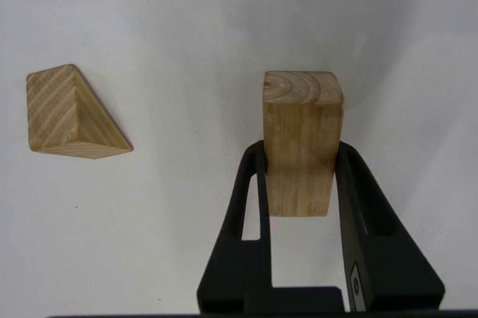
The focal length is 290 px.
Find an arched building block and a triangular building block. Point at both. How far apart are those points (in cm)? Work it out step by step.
Arched building block: pixel (302, 114), depth ~ 10.0 cm
Triangular building block: pixel (69, 114), depth ~ 12.1 cm
Gap across the image ~ 9.8 cm
Depth gap = 12.1 - 10.0 = 2.1 cm
Distance = sqrt(gap across the image**2 + depth gap**2) = sqrt(9.8**2 + 2.1**2) = 10.0 cm
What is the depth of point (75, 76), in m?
0.124
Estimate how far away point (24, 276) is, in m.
0.242
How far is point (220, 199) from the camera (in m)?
0.176
